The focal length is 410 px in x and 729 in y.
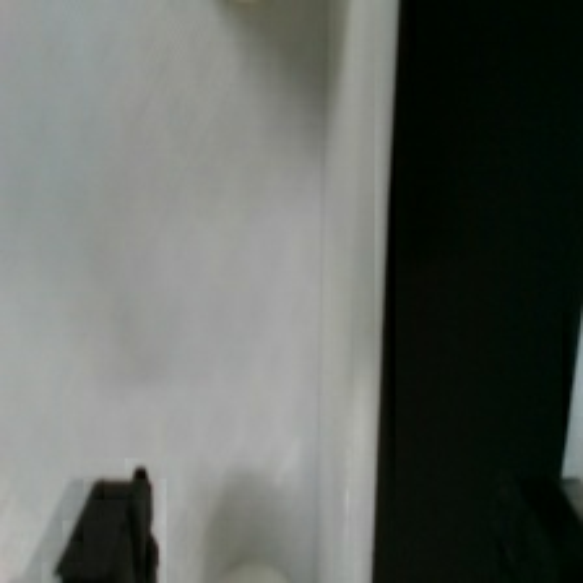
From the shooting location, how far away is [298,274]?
0.10 meters

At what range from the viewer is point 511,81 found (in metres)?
0.10

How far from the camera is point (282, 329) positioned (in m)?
0.10

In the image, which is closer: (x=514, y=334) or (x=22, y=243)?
(x=22, y=243)

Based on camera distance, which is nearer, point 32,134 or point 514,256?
point 32,134

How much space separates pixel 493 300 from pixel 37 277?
0.12 meters

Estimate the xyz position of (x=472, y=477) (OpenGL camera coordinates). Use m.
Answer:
(0.053, -0.032, -0.124)

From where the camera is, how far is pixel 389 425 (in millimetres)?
117

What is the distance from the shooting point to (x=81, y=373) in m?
0.10

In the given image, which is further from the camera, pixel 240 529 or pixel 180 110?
pixel 240 529

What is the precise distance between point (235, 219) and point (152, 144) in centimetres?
2.1

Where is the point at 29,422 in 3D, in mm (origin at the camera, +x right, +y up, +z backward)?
(-64, -18, -99)

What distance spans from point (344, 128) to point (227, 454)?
5.6cm

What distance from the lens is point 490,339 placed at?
0.12 m

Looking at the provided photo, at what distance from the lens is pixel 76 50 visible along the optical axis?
87 millimetres

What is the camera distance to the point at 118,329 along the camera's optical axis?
0.10 m

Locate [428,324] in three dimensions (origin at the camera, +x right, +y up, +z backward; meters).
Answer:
(0.036, -0.006, -0.113)

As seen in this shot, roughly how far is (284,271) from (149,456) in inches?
1.72

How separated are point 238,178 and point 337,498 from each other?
0.05m

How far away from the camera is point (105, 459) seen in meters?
0.10
